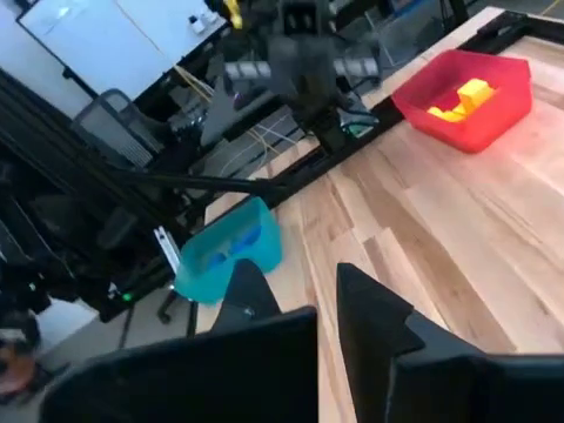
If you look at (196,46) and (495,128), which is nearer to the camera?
(495,128)

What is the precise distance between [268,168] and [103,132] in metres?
2.142

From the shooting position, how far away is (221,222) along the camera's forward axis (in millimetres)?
710

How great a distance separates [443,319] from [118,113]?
2705 mm

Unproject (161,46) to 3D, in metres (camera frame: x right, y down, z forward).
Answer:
(-0.913, -1.259, 2.959)

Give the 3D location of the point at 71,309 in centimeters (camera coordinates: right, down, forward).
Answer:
(-157.8, 73.7, 295.2)

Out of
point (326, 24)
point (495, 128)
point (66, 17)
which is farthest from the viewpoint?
point (66, 17)

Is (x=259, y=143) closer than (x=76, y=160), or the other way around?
(x=76, y=160)

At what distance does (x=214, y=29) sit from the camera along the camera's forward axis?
116.54 inches

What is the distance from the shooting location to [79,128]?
2.529 m

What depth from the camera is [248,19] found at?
1.614 ft

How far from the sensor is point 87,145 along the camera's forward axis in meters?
0.658

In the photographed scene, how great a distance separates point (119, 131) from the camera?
8.791 ft

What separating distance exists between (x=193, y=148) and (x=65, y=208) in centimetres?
89.8

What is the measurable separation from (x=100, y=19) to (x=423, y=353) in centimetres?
334.3

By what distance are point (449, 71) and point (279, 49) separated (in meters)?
0.371

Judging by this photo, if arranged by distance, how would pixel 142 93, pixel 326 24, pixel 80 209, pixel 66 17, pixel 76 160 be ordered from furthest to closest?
1. pixel 142 93
2. pixel 66 17
3. pixel 80 209
4. pixel 76 160
5. pixel 326 24

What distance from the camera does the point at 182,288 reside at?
0.644 m

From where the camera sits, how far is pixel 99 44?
9.451ft

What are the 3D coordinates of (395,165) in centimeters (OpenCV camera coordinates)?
(18.5, -7.5, 61.0)

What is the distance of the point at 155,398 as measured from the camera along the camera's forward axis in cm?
5.0

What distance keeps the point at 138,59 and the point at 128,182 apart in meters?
2.683

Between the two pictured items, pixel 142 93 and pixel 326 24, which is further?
pixel 142 93
